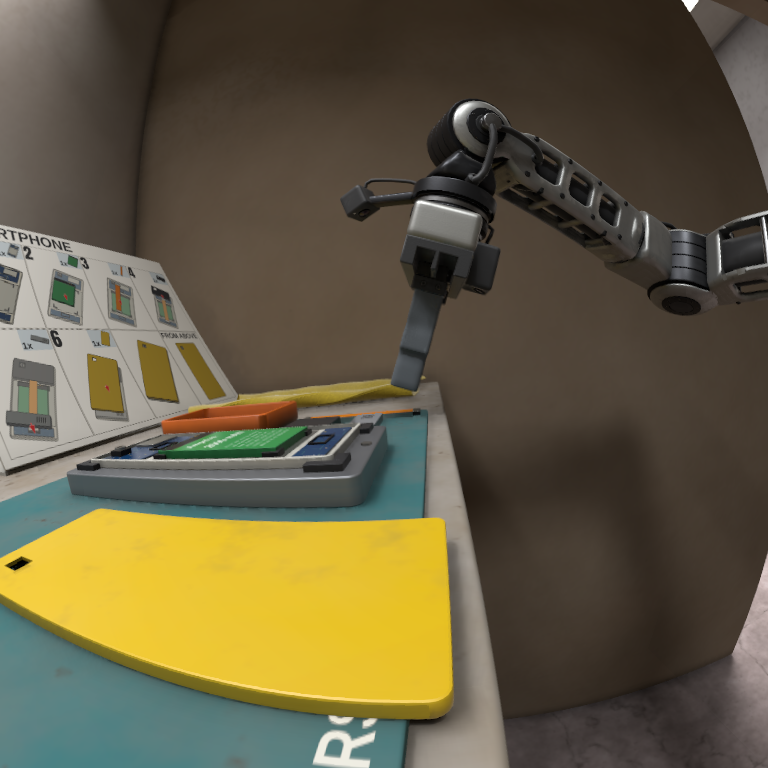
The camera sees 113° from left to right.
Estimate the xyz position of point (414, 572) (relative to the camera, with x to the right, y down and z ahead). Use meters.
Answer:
(0.007, 0.041, 0.078)

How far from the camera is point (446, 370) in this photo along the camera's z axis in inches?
24.46

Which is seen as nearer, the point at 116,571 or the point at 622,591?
the point at 116,571

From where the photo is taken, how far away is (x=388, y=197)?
305mm

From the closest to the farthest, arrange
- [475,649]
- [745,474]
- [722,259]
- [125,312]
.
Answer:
[475,649]
[722,259]
[125,312]
[745,474]

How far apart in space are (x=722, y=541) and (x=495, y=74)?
3.518 feet

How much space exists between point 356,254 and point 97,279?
405 mm

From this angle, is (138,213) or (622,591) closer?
(622,591)

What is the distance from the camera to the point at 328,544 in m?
0.095

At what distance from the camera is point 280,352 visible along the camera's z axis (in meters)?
0.651

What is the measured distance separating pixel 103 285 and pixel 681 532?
1092 mm

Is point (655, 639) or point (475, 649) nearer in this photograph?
point (475, 649)

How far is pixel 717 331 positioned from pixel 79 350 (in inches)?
39.10

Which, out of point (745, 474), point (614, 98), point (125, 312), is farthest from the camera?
point (745, 474)

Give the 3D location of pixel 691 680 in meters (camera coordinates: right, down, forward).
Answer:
(0.811, 0.782, 0.584)

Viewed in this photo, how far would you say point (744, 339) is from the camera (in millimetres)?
542

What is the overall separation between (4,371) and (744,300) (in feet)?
2.349

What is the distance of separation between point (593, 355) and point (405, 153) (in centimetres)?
46.9

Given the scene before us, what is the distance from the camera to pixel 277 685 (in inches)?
1.80

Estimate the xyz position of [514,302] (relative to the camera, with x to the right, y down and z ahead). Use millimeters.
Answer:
(211, -131, 598)

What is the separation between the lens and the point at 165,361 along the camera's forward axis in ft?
1.565

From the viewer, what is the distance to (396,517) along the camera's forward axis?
12.0cm

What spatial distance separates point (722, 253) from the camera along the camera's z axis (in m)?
0.278
